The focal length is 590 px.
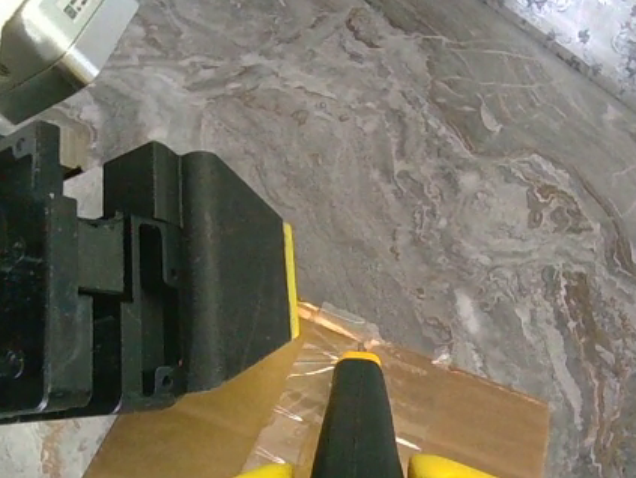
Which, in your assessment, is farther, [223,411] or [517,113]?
[517,113]

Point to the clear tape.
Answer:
[313, 388]

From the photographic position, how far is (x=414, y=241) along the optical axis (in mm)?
418

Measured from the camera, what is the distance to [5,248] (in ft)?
0.413

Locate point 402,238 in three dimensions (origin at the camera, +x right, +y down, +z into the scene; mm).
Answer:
(60, 0, 418)

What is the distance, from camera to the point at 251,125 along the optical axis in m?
0.462

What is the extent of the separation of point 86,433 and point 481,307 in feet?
0.849

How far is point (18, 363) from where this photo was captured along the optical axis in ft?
0.378

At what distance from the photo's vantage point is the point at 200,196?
0.148 metres

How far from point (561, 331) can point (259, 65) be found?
1.039 ft

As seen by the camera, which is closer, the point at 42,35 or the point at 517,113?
the point at 42,35

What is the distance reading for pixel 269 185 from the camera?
434 millimetres

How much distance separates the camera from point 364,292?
1.288ft

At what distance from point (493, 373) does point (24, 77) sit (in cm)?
31.0

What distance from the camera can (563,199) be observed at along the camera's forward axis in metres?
0.448

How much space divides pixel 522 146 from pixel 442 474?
43.2 centimetres

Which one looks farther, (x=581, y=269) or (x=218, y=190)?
(x=581, y=269)

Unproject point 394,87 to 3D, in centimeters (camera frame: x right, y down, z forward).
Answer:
(6.5, -12.6, 49.7)
